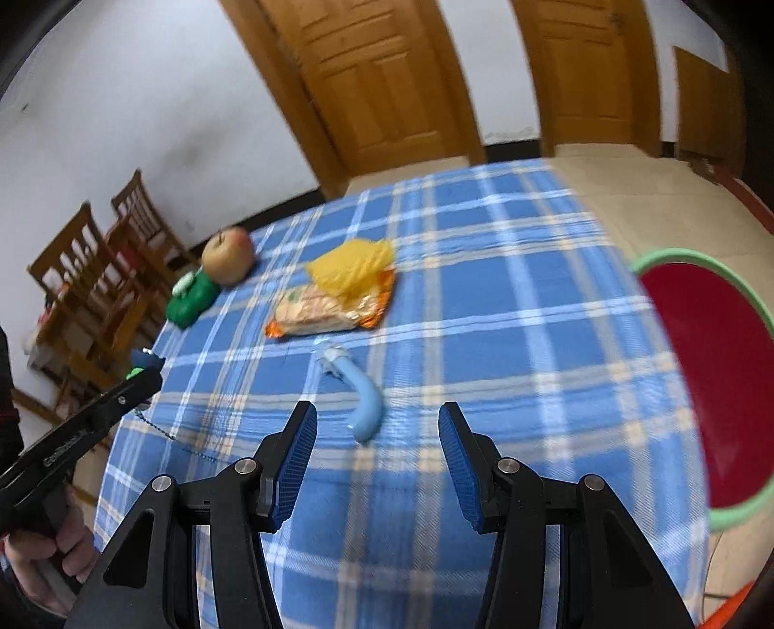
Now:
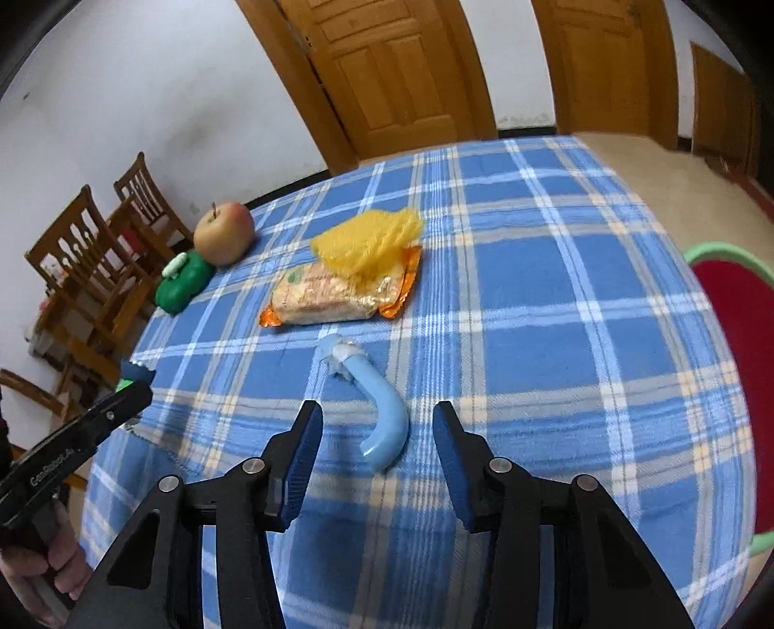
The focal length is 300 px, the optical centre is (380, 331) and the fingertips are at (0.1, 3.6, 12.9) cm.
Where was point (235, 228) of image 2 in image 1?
[239, 253]
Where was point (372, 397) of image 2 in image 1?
[355, 388]
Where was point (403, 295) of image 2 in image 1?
[380, 310]
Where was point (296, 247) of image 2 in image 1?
[293, 270]
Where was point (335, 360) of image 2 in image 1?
[327, 360]
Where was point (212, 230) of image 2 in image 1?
[218, 254]
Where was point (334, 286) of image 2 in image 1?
[326, 303]
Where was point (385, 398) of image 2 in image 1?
[365, 389]
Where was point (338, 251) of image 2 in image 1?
[329, 276]
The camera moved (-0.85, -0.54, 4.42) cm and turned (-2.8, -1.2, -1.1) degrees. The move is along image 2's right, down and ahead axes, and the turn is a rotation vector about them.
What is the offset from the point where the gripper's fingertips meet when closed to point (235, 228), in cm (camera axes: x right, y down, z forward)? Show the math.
Match in image 1: (239, 253)
Lens distortion: too large to triangulate
Depth by eye ≈ 26.4 cm
Right of the camera ≈ -14.7 cm
Down from the camera ≈ -10.4 cm
Offset = (right, down, depth) − fingertips = (-14.7, -10.4, 26.4) − (0.1, 3.6, 12.9) = (-14.8, -14.0, 13.5) cm
Would the fingertips close on that exact spot? no
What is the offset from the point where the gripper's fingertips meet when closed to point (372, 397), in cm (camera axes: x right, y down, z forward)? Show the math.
Match in image 1: (355, 388)
Lens distortion: small
Without the rotation = (355, 388) rotated by (2.8, 1.2, 1.1) degrees = (361, 372)
Parallax in y = 372 − 397 = -25 px
Pixels from centre = 372 − 331 = 41 px
Depth = (focal length × move down − pixels from centre × move ahead) ÷ parallax = (300 × (-0.54) − 41 × 4.42) ÷ (-25) = (-162 − 181.22) ÷ (-25) = -343.22 ÷ (-25) = 13.7 cm
Right of the camera = (x − centre x) × depth ÷ focal length = (372 − 380) × 13.7 ÷ 300 = -0.4 cm
Down from the camera = (y − centre y) × depth ÷ focal length = (397 − 331) × 13.7 ÷ 300 = 3.0 cm
Offset = (right, down, depth) − fingertips = (-0.4, 3.0, 13.7) − (0.1, 3.6, 12.9) = (-0.5, -0.6, 0.8) cm
Would the fingertips close on that exact spot? maybe
